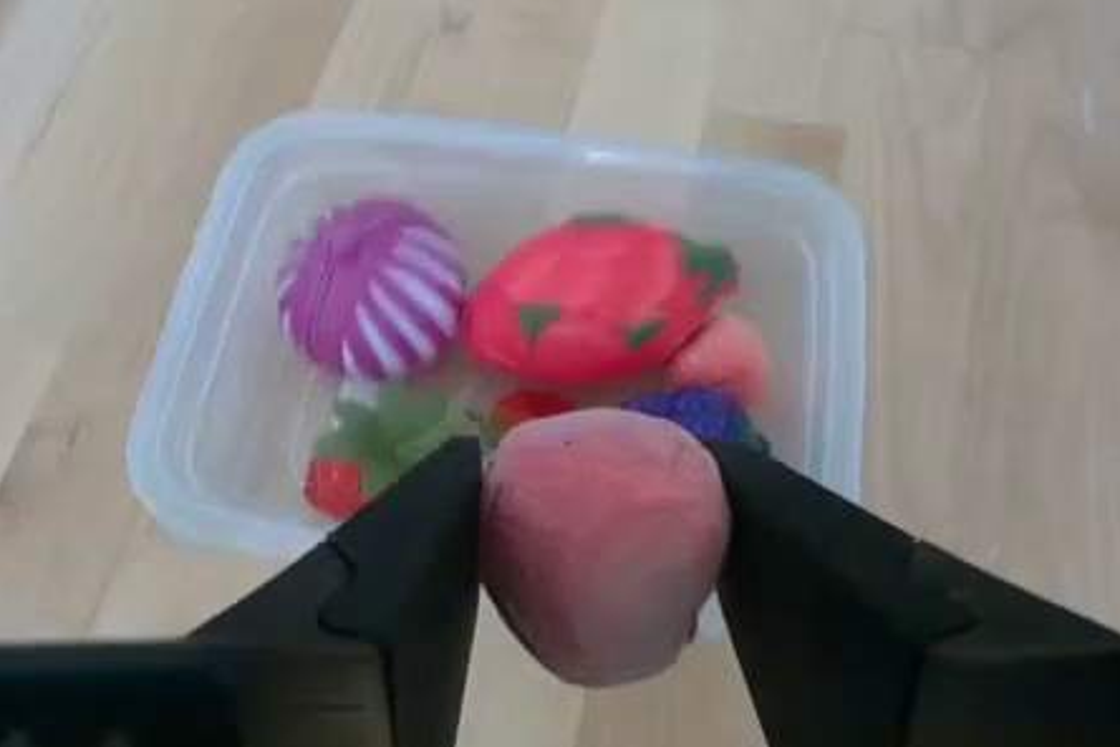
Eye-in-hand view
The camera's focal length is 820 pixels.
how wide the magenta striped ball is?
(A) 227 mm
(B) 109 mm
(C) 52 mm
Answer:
C
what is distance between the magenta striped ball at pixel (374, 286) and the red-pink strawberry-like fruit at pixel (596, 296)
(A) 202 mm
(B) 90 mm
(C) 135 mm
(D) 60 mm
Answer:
D
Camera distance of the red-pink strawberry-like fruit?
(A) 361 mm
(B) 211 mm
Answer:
B
